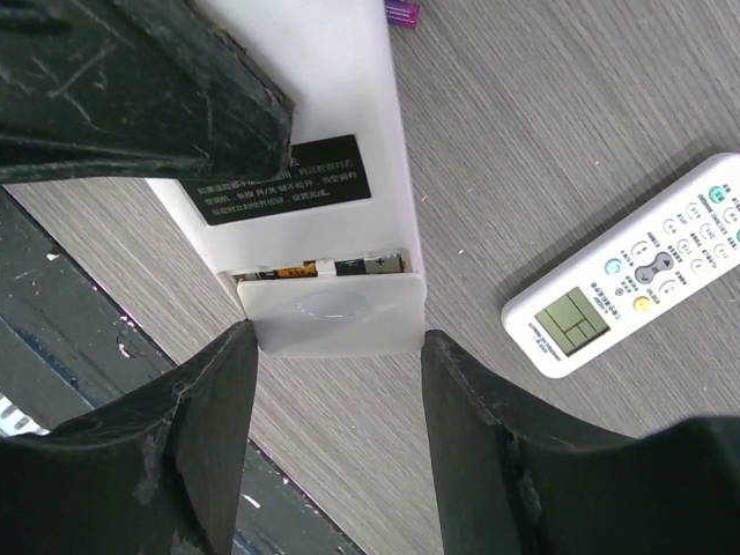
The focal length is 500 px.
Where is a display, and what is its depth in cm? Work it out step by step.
Pixel: (569, 318)
Endpoints: (552, 337), (593, 307)
Apparent span = sqrt((593 - 552)^2 + (337 - 307)^2) = 51 px
True span: about 2.5 cm
Distance = focal length * true span / apparent span = 500 * 2.5 / 51 = 24.5 cm
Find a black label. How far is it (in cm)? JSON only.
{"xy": [324, 179], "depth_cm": 9.7}
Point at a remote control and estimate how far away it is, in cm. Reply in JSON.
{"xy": [712, 220], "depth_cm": 22.8}
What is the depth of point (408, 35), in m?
0.232
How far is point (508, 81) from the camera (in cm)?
23.5
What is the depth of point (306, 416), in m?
0.305
